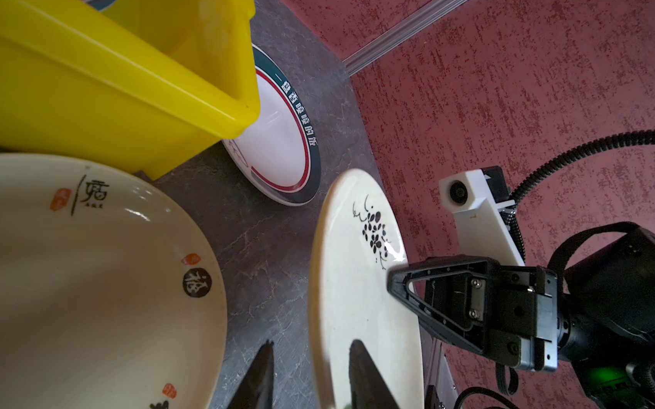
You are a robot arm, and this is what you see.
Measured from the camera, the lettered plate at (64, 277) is 4.5 inches away.
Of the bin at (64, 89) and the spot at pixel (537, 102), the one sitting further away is the spot at pixel (537, 102).
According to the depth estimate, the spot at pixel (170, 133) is 4.7 inches from the camera.
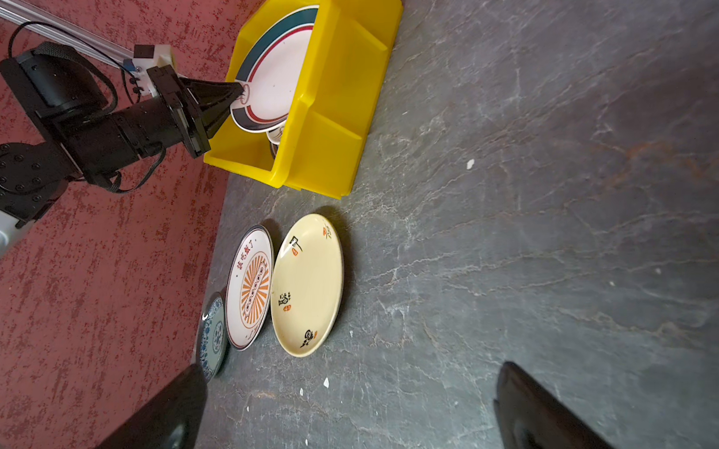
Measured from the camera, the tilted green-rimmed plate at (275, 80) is 15.5 inches away.
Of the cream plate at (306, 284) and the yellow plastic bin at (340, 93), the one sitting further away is the cream plate.
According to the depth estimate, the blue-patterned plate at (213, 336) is 22.7 inches from the camera.
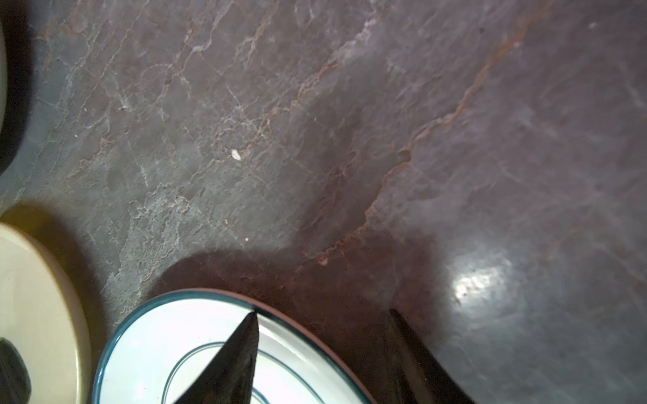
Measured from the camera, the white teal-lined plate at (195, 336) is 4.4 inches away.
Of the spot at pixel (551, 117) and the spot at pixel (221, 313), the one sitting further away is the spot at pixel (221, 313).
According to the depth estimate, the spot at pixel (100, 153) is 5.5 inches from the camera.
